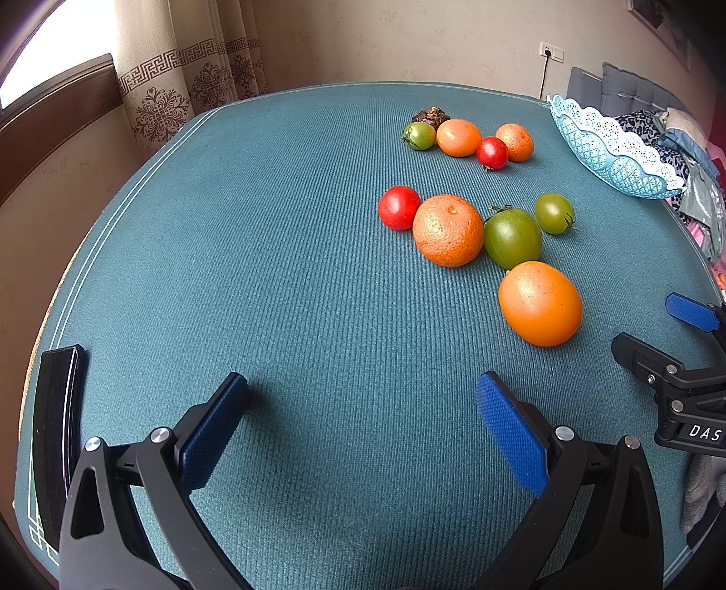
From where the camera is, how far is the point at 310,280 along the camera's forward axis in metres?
0.14

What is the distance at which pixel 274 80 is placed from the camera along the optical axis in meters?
1.03

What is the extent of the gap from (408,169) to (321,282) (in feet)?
0.41

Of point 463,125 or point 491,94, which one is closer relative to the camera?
point 463,125

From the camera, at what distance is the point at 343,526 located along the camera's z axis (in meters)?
0.08

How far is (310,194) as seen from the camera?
187 mm

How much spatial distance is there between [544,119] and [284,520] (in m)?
0.58

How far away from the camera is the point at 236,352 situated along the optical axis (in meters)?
0.12

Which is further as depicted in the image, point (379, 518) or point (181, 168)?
point (181, 168)

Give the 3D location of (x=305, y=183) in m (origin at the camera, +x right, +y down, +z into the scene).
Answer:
(-0.041, -0.086, 0.194)

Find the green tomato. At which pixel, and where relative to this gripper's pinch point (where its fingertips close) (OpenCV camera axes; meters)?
(512,236), offset (0.078, -0.066, -0.006)

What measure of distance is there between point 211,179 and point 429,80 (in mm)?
1401

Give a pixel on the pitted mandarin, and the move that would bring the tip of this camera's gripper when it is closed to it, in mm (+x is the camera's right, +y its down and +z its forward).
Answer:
[448, 230], offset (43, -67, -5)

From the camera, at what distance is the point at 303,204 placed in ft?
0.59

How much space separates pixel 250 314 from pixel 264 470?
7.5cm

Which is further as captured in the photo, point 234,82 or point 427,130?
point 234,82

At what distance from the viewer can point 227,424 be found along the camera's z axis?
0.09 m

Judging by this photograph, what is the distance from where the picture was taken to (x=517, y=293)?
0.351 feet

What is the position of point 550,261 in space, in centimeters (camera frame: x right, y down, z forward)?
(12.1, -2.3, 14.6)
